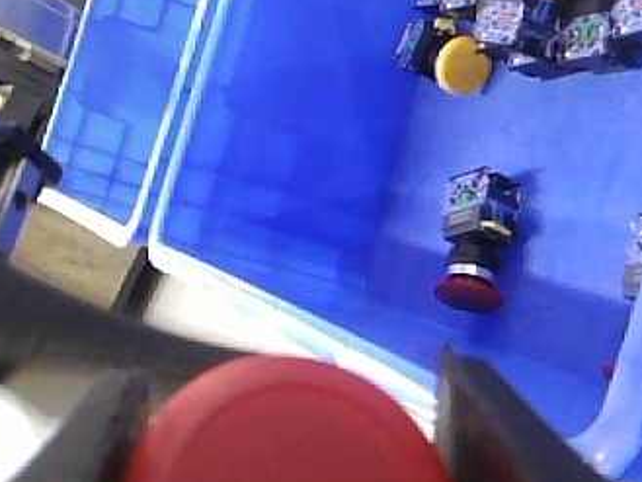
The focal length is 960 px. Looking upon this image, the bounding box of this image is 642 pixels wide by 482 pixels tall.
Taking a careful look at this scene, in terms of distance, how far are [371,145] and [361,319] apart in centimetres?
12.8

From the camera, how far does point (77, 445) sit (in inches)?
3.68

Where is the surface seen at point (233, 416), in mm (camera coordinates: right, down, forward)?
(-9, 18, 101)

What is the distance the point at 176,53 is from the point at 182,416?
100.4cm

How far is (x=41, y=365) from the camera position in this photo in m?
0.166

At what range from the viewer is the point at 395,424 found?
0.344 feet

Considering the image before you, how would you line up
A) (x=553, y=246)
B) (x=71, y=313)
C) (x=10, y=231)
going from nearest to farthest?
(x=71, y=313) → (x=10, y=231) → (x=553, y=246)

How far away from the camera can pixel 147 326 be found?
0.172m

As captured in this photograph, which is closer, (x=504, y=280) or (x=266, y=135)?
(x=504, y=280)

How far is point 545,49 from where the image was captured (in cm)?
54.2

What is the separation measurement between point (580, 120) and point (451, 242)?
0.100 m

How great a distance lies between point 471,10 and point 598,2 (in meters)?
0.122

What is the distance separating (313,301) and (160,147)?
15.1 centimetres

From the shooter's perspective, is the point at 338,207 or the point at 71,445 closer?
the point at 71,445

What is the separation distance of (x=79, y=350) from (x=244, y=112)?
0.476 meters

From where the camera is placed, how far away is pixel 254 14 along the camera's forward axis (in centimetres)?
62.4

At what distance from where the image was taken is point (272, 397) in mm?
103

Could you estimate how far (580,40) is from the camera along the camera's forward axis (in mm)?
518

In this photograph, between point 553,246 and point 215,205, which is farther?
point 215,205

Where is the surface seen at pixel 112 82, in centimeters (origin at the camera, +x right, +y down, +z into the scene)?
(-23.1, -17.5, 104.5)

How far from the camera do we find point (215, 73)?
618 millimetres

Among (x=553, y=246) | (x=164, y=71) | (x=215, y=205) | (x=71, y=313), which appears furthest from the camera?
(x=164, y=71)

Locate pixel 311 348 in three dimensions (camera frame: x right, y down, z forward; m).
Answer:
(-0.004, 0.045, 0.409)
